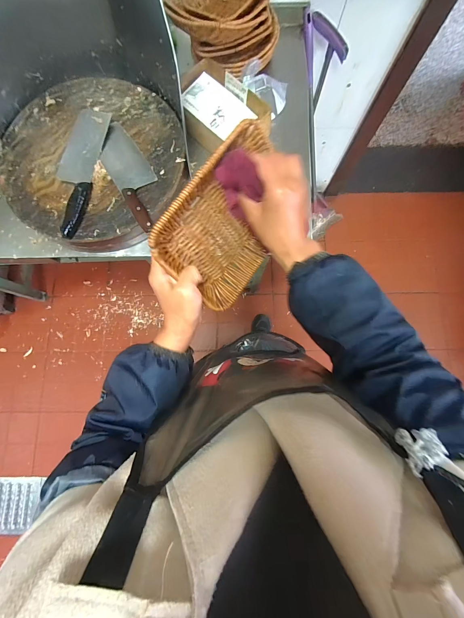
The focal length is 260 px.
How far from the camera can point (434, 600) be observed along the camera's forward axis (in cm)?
11.1

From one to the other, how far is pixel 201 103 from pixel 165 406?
0.69 m

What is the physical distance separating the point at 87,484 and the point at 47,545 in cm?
6.5

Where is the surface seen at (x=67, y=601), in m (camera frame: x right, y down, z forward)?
(-0.084, 0.149, 0.134)

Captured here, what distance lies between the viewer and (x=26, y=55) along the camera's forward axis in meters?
0.60

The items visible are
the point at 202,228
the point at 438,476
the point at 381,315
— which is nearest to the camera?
the point at 438,476

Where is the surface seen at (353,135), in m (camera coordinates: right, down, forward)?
(0.498, -0.716, 1.086)

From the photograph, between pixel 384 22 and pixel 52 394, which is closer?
pixel 384 22

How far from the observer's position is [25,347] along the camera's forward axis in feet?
4.68

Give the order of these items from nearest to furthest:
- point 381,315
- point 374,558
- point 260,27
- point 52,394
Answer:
point 374,558
point 381,315
point 260,27
point 52,394

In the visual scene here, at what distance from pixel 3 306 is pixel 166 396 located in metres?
1.56

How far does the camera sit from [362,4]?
726mm

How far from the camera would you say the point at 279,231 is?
30.8cm

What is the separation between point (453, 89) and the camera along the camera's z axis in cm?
166.4

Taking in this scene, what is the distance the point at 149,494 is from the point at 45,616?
0.08 m

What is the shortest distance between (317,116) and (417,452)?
3.975ft

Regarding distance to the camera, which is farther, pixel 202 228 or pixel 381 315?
pixel 202 228

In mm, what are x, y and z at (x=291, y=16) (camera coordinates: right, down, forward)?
(166, -814, 735)

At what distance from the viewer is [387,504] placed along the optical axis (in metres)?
0.16

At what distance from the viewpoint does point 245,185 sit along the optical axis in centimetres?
30.7

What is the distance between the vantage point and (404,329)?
11.37 inches

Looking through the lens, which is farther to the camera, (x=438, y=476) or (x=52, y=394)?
(x=52, y=394)

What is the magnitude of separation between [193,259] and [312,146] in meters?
0.97
